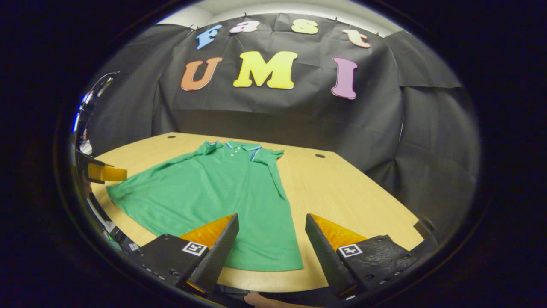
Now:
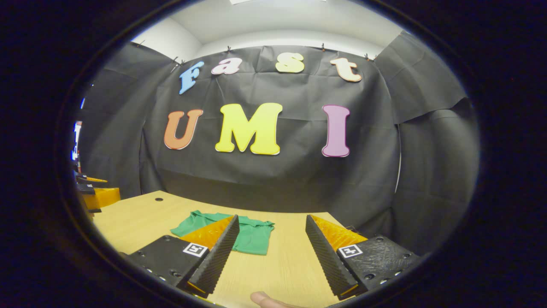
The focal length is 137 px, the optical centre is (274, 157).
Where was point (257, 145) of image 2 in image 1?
[273, 80]
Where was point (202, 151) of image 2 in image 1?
[220, 88]
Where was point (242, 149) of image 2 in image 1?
[259, 83]
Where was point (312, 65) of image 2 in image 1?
[325, 30]
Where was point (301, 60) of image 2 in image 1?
[315, 26]
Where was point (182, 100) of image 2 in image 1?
[200, 53]
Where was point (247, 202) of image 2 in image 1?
[259, 134]
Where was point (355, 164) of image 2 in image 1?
[361, 109]
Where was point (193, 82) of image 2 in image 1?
[211, 39]
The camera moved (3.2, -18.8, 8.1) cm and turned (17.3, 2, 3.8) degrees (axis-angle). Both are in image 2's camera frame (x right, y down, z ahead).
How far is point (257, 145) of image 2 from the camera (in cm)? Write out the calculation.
Match in image 1: (273, 80)
Lens distortion: too large to triangulate
Depth by eye: about 68.3 cm
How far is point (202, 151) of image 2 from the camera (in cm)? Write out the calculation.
Match in image 1: (220, 88)
Lens distortion: too large to triangulate
Depth by eye: about 69.6 cm
